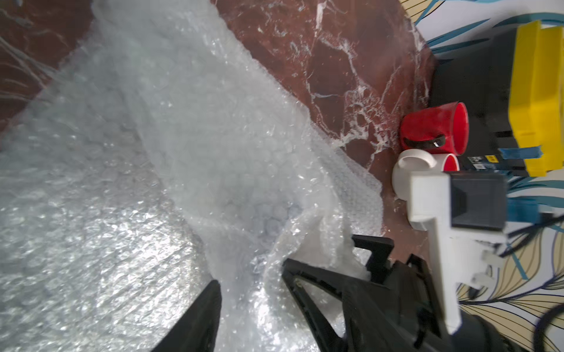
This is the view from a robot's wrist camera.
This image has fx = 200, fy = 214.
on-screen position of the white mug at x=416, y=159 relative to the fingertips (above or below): Above.
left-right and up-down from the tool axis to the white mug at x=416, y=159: Right: 23.5 cm and down: 4.4 cm.
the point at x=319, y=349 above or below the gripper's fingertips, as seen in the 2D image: Below.
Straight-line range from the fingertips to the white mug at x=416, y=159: 34.9 cm.
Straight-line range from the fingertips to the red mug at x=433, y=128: 37.8 cm.
